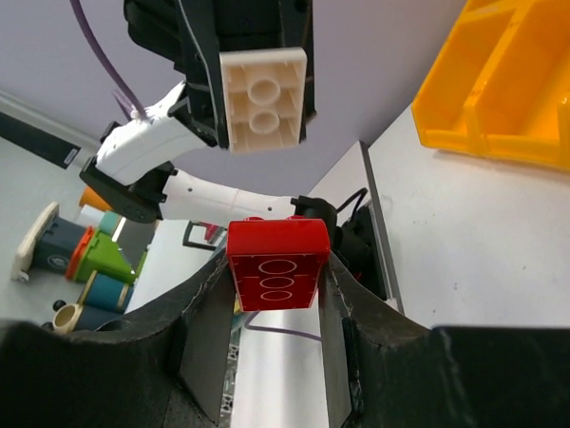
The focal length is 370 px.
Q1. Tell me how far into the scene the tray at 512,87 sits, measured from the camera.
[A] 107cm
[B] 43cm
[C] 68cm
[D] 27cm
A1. B

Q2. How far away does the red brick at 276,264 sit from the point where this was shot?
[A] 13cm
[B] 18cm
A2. A

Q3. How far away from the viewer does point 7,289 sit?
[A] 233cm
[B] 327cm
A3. A

